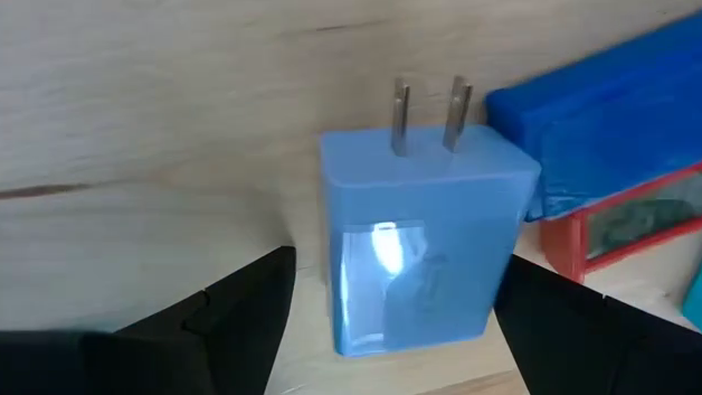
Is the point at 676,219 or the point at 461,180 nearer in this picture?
the point at 461,180

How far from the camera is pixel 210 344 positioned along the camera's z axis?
59mm

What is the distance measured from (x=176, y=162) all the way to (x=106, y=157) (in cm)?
1.4

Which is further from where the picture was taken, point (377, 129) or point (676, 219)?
point (676, 219)

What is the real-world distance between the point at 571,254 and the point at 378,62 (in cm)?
8.4

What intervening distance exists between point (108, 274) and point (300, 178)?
2.34 inches

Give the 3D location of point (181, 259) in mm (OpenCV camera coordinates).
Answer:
(-47, 17, 101)

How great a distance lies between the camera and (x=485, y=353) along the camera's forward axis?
16.0 cm

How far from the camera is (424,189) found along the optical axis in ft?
0.238

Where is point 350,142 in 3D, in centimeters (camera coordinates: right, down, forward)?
(0.0, -1.3, 8.4)

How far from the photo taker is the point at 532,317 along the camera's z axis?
8.1 cm

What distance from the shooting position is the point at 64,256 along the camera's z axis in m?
0.093

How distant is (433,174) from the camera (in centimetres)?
7.3

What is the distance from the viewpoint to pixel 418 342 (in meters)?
0.095

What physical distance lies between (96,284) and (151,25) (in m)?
0.072

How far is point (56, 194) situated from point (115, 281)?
2.9 centimetres

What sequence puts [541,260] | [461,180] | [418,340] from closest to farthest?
1. [461,180]
2. [418,340]
3. [541,260]

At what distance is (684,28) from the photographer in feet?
0.266

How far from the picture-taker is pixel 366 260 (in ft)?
0.261

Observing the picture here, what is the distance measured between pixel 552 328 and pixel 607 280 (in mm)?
98

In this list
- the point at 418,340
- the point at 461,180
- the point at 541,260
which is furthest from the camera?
the point at 541,260

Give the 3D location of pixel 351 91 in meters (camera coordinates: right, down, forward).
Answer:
(0.000, -0.025, 0.084)
